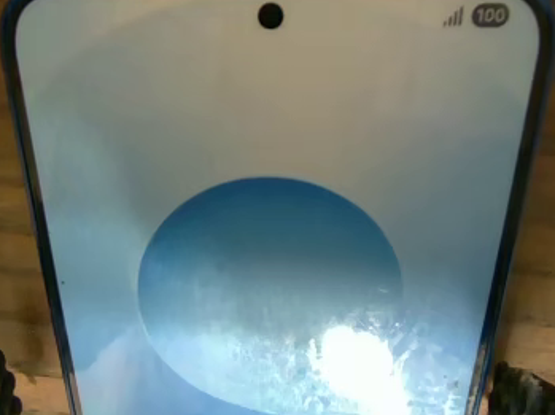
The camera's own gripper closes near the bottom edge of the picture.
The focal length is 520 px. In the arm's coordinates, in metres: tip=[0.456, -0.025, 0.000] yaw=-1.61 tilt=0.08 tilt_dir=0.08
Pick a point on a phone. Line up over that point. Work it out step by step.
Phone: at (279, 120)
Spot straight below the gripper: (252, 388)
Gap right in the image ≈ 0.004 m
Gap up in the image ≈ 0.051 m
Image right, in the arm's axes = (cos(yaw), sin(yaw)) = (cos(-1.61), sin(-1.61)) = (-0.039, -0.999)
Image up, in the arm's axes = (-sin(yaw), cos(yaw)) = (0.999, -0.039)
Move = gap right × image right + gap up × image up = 0.004 × (-0.039, -0.999) + 0.051 × (0.999, -0.039) = (0.051, -0.006) m
New position = tip + move = (0.456, -0.025) + (0.051, -0.006) = (0.507, -0.031) m
Length of the move = √(0.051² + (-0.006)²) = 0.051 m
Lined up before moving (within 0.02 m)? 0.051 ≥ 0.02, so no
